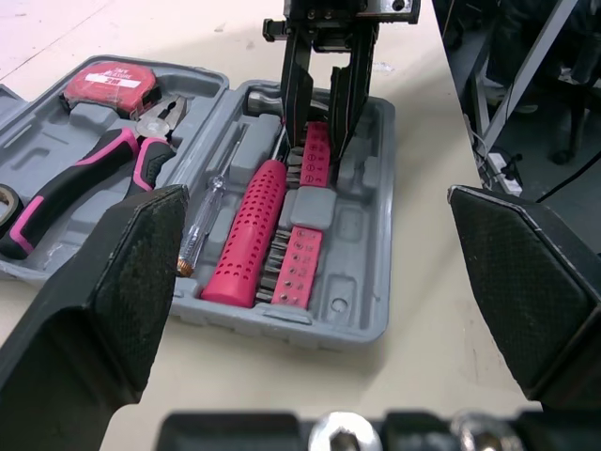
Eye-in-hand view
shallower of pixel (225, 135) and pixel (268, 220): pixel (268, 220)
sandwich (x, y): Sandwich not found
